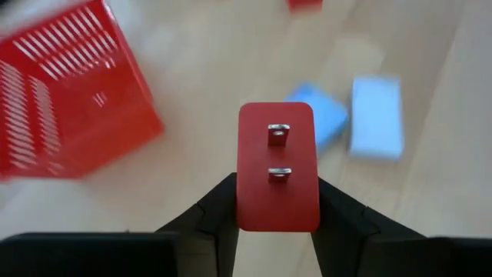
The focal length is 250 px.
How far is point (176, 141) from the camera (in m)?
0.218
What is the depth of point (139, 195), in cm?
20.2
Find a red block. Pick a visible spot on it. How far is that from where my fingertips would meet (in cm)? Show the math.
Where the fingertips would meet: at (271, 184), depth ≈ 11.0 cm
Red block: at (277, 166), depth ≈ 8.3 cm
Forward = object depth − fingertip depth = 8.3 − 11.0 = -2.7 cm
Right of the fingertips ≈ 0.0 cm
Down from the fingertips ≈ -1.1 cm
Total distance = √(forward² + right² + down²) = √((-2.7)² + 0.0² + (-1.1)²) = 2.9 cm
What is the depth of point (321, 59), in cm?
23.4
